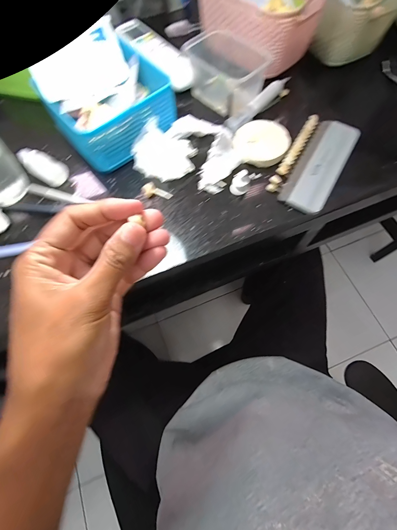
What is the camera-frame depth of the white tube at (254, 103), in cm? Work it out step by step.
Opposite edges: (228, 129), (290, 77)
Real size across the view: about 11.3 cm
Apparent size = sqrt((290 - 228)^2 + (129 - 77)^2) = 81 px
Focal length: about 250 px
Depth = focal length * real size / apparent size = 250 * 11.3 / 81 = 34.9 cm
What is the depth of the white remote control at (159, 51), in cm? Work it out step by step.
Opposite edges: (127, 21), (192, 85)
Real size across the view: about 14.2 cm
Apparent size = sqrt((192 - 127)^2 + (85 - 21)^2) = 91 px
Depth = focal length * real size / apparent size = 250 * 14.2 / 91 = 39.0 cm
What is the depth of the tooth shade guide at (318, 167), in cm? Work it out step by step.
Opposite edges: (337, 121), (293, 208)
Real size across the view: about 12.3 cm
Apparent size = sqrt((337 - 293)^2 + (208 - 121)^2) = 97 px
Depth = focal length * real size / apparent size = 250 * 12.3 / 97 = 31.7 cm
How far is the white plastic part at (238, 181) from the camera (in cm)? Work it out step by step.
Opposite edges: (241, 170), (241, 195)
Real size across the view: about 3.0 cm
Apparent size = 195 - 170 = 25 px
Depth = focal length * real size / apparent size = 250 * 3.0 / 25 = 30.0 cm
